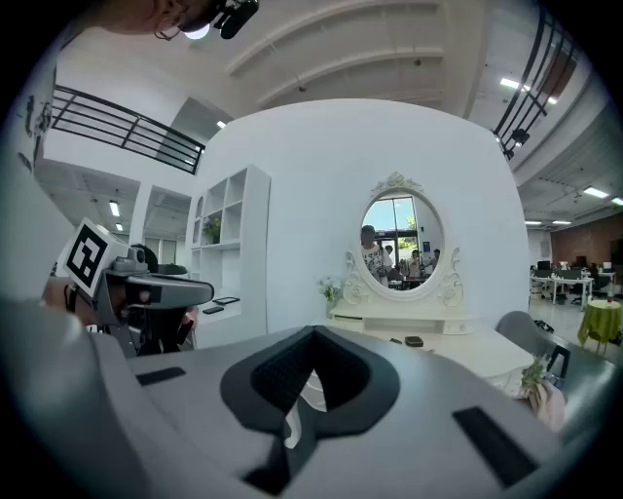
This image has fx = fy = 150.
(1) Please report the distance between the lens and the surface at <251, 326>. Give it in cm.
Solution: Looks like 99.3 centimeters.
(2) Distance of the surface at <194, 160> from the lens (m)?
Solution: Roughly 2.493 meters.
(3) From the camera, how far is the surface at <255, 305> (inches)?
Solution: Somewhere near 41.3 inches.
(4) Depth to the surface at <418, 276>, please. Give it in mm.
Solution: Close to 684 millimeters.
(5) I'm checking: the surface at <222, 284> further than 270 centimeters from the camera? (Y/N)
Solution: N.
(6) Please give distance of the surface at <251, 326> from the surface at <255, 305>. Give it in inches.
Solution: Roughly 6.6 inches.
